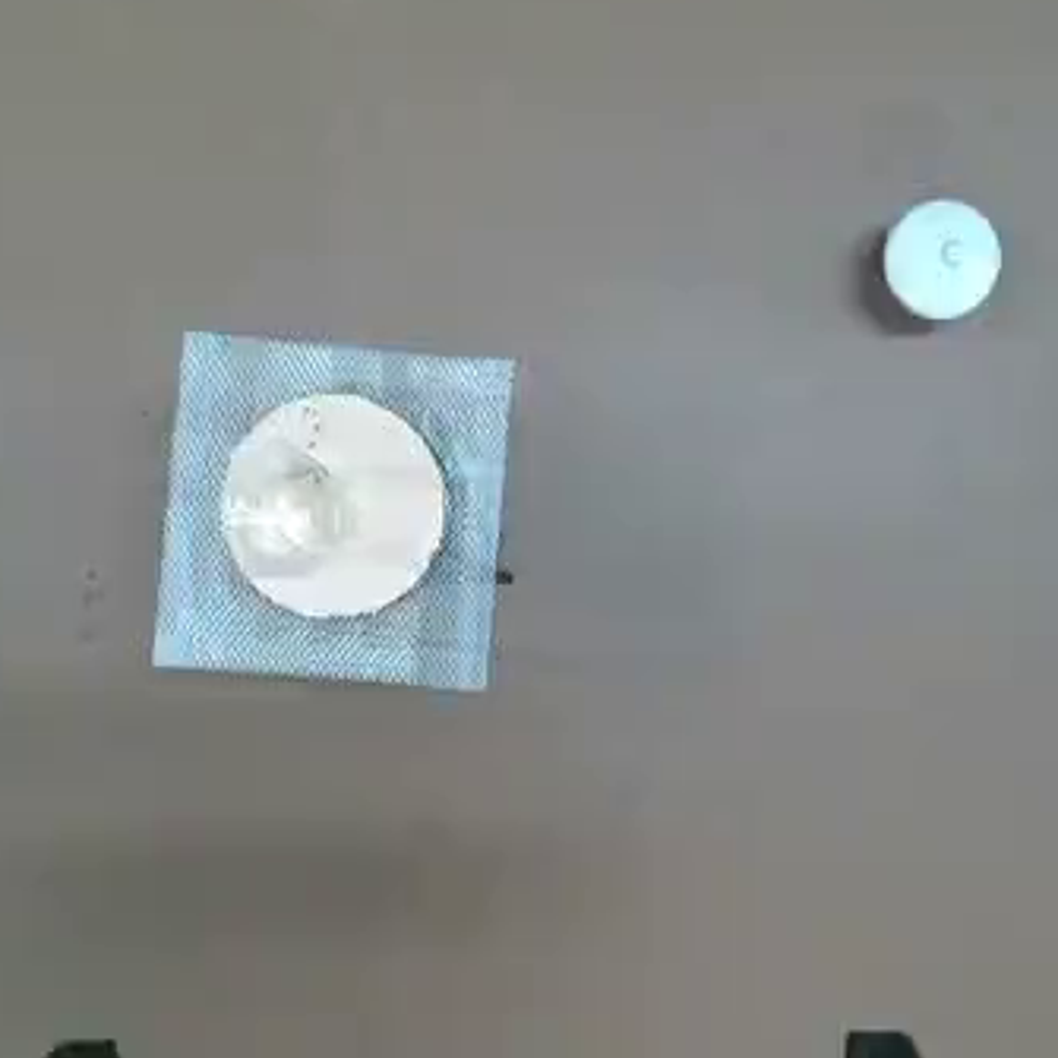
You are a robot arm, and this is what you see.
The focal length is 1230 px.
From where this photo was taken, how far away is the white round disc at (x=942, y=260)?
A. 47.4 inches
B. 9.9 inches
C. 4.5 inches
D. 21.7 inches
D

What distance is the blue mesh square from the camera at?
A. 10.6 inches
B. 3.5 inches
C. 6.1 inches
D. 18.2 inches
D

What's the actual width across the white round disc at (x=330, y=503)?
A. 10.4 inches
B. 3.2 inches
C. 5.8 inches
B

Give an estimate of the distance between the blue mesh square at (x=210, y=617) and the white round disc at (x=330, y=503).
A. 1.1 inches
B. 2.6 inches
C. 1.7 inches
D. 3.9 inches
B

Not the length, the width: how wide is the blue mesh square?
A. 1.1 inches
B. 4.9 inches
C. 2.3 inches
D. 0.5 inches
B

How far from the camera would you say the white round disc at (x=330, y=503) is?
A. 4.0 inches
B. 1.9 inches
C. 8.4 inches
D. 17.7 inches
D

